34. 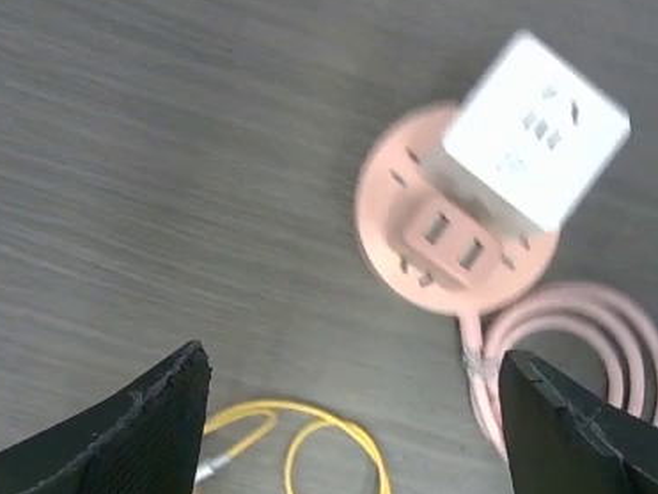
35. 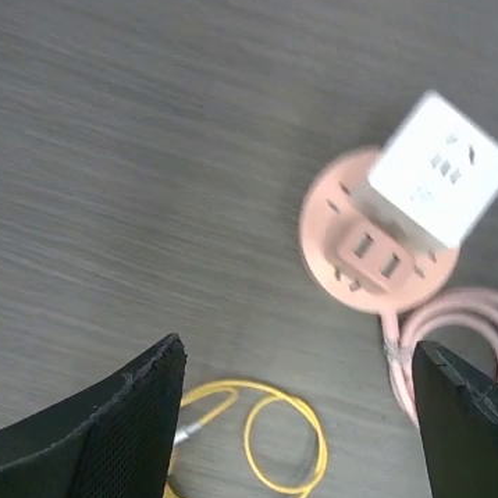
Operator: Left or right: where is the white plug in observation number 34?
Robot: right
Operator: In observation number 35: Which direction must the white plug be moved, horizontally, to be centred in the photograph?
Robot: left
